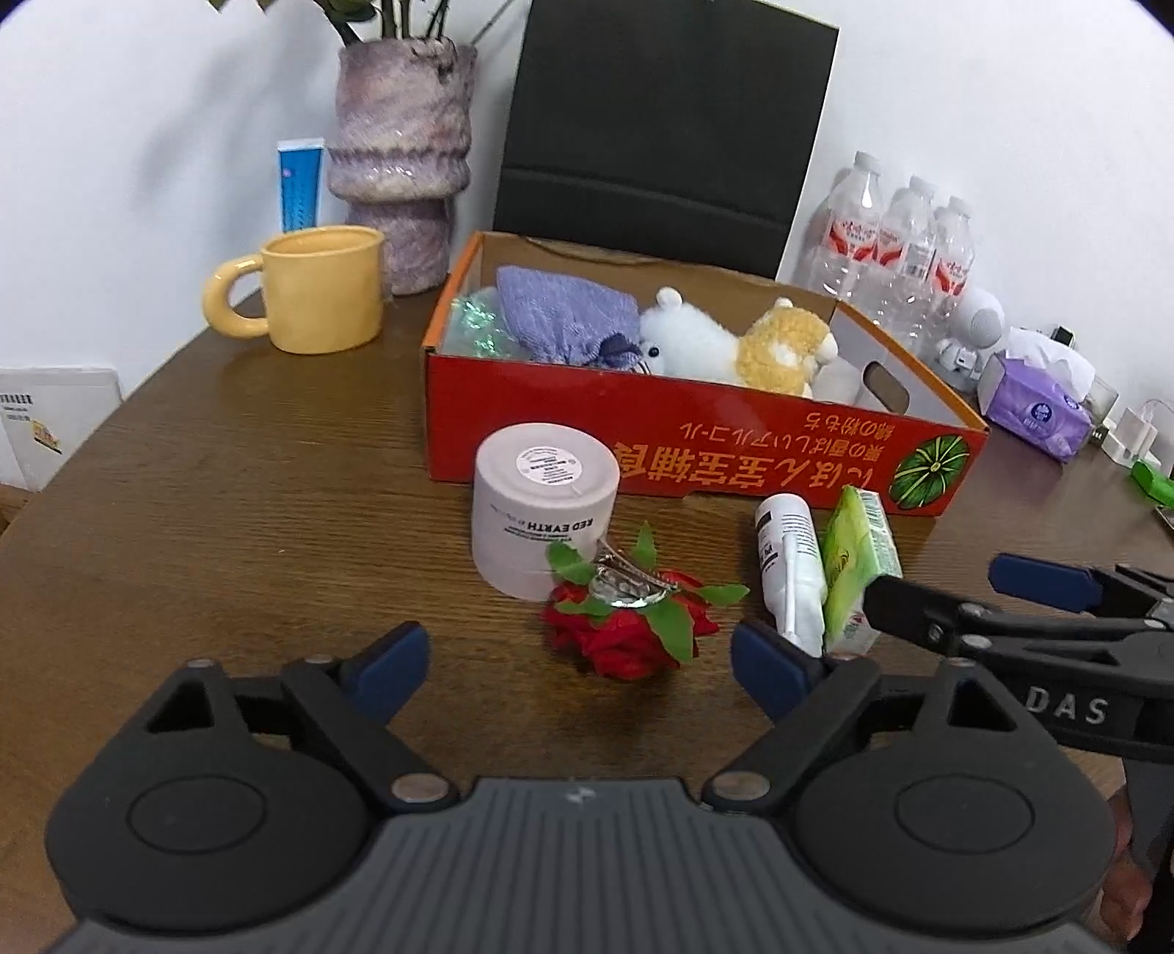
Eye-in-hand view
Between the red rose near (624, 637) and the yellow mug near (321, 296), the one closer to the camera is the red rose.
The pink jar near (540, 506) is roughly 5 cm across.
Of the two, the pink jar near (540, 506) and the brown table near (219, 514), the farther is the brown table.
